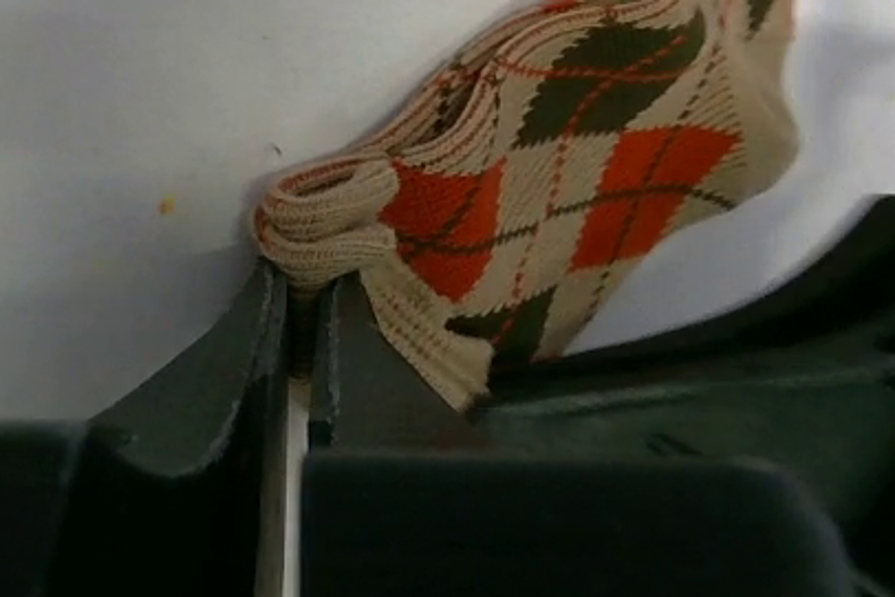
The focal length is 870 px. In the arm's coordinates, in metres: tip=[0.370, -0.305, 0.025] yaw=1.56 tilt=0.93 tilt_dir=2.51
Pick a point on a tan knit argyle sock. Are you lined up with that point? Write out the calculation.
Tan knit argyle sock: at (618, 115)
Spot straight below the gripper: (275, 264)
Gap right in the image ≈ 0.084 m
Gap up in the image ≈ 0.024 m
Image right, in the arm's axes = (cos(yaw), sin(yaw)) = (cos(1.56), sin(1.56)) = (0.011, 1.000)
Image up, in the arm's axes = (-sin(yaw), cos(yaw)) = (-1.000, 0.011)
Move = gap right × image right + gap up × image up = 0.084 × (0.011, 1.000) + 0.024 × (-1.000, 0.011) = (-0.023, 0.084) m
Target = tip + move = (0.370, -0.305) + (-0.023, 0.084) = (0.347, -0.221) m
Length of the move = √((-0.023)² + 0.084²) = 0.087 m
Lined up (within 0.02 m)? 0.087 ≥ 0.02, so no
